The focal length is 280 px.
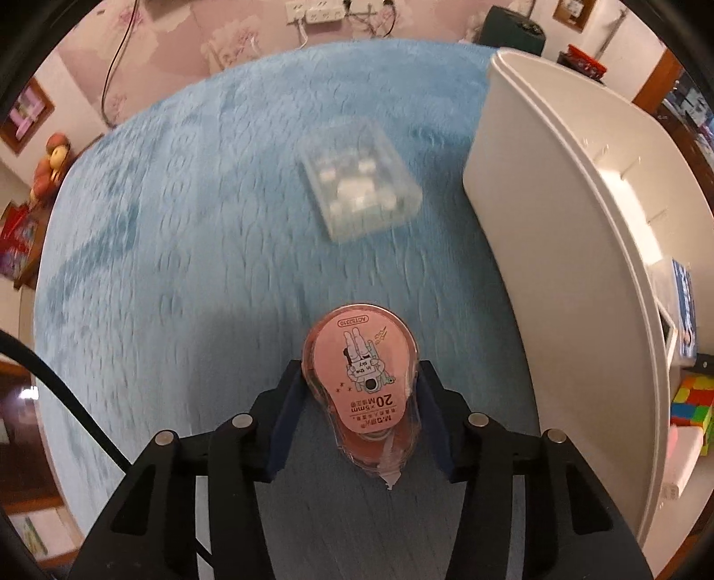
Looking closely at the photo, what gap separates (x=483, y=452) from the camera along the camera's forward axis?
56mm

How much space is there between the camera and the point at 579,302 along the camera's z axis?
64 millimetres

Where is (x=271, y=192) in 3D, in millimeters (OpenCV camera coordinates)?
(-47, -58, 138)

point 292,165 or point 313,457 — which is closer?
point 313,457

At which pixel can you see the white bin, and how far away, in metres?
(576, 232), 0.058 metres

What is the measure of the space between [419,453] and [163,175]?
229 millimetres

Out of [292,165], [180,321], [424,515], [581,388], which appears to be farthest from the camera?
[292,165]

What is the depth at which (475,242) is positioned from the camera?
5.23 inches

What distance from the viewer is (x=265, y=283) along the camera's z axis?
4.90 inches

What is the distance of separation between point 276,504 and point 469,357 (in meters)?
0.11

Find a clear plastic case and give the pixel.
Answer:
(357, 183)

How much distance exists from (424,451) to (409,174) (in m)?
0.14

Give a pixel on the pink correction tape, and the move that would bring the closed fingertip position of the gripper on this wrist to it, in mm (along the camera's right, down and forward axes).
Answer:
[362,379], offset (2, -7, -38)

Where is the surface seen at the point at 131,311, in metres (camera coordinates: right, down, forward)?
(-0.130, 0.008, 0.118)

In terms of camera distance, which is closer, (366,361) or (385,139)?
(366,361)

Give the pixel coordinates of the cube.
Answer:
(690, 409)

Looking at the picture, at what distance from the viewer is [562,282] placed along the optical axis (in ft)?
0.23

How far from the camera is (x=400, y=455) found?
0.09 m

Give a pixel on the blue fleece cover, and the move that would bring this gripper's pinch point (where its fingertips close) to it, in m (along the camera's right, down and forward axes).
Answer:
[188, 232], offset (-0.096, -0.072, 0.001)

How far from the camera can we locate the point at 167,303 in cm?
12.0

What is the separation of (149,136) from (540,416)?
34.3 centimetres

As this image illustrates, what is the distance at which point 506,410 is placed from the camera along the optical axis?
110mm
